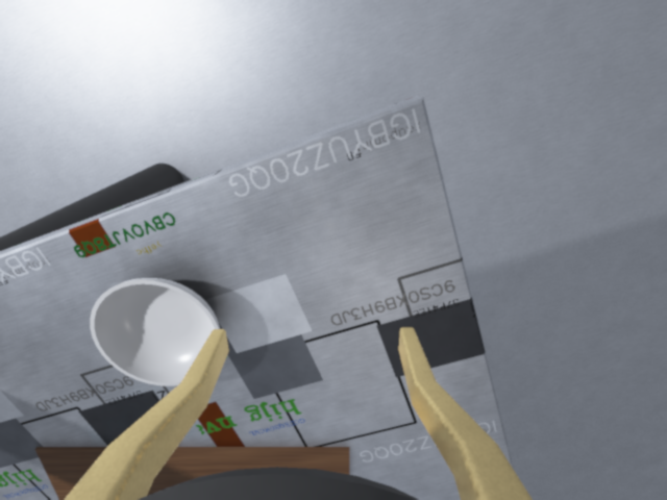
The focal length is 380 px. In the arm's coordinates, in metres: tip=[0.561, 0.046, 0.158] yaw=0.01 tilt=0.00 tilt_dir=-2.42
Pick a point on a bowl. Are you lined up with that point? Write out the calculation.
Bowl: at (151, 329)
Where the gripper would land: (323, 221)
Offset right in the picture ≈ -0.141 m
Offset up in the picture ≈ -0.089 m
Picture right, in the arm's axes = (cos(yaw), sin(yaw)) = (cos(0.01), sin(0.01)) = (1.000, 0.010)
Picture up, in the arm's axes = (-sin(yaw), cos(yaw)) = (-0.010, 1.000)
Move = offset right · picture right + offset up · picture up = -0.141 · (1.000, 0.010) + (-0.089) · (-0.010, 1.000) = (-0.140, -0.090) m
Goal = tip + move = (0.561, 0.046) + (-0.140, -0.090) = (0.421, -0.044) m
Distance to move = √((-0.140)² + (-0.090)²) = 0.166 m
Lined up (within 0.02 m)? 0.166 ≥ 0.02, so no
